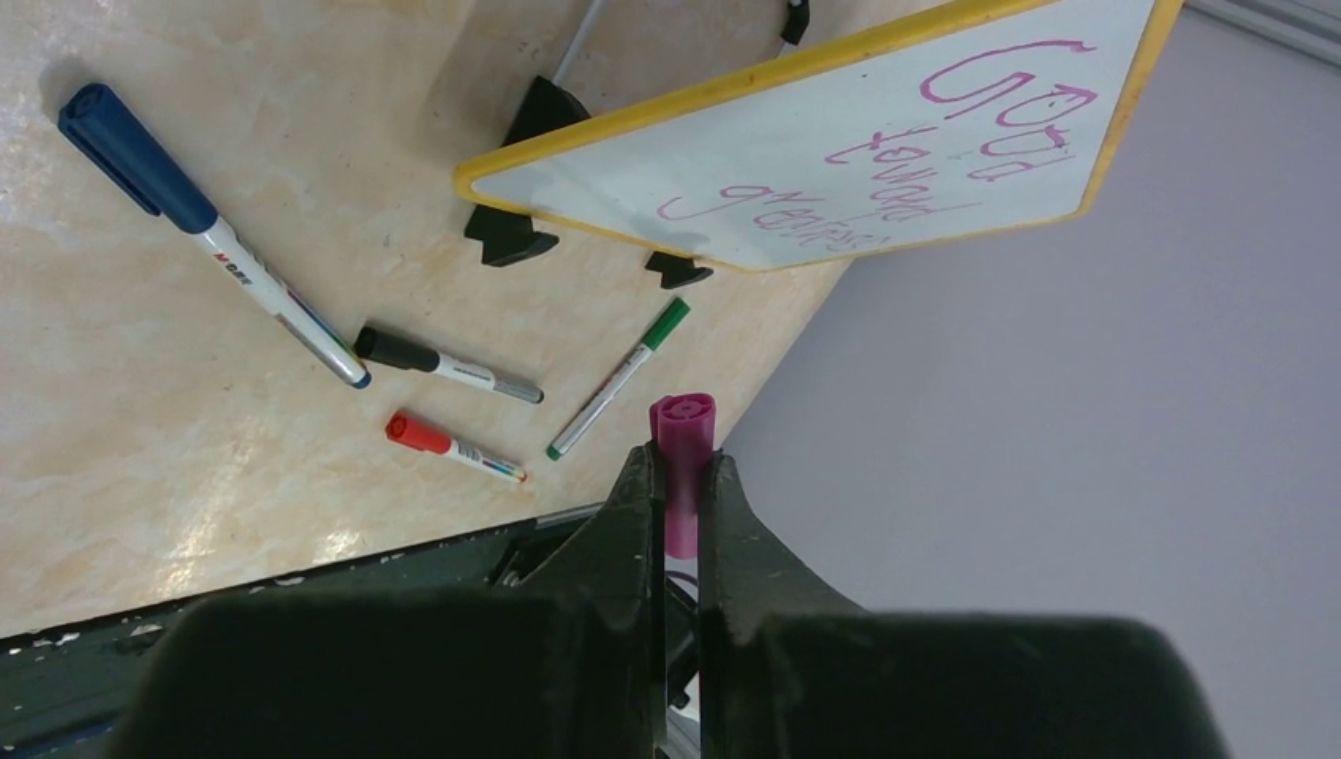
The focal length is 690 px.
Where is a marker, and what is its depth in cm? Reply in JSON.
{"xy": [100, 125], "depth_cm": 15.6}
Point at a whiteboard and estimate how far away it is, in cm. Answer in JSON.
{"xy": [924, 133], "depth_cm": 22.5}
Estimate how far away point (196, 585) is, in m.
0.29
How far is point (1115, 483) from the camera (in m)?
0.70
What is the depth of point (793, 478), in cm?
82.9
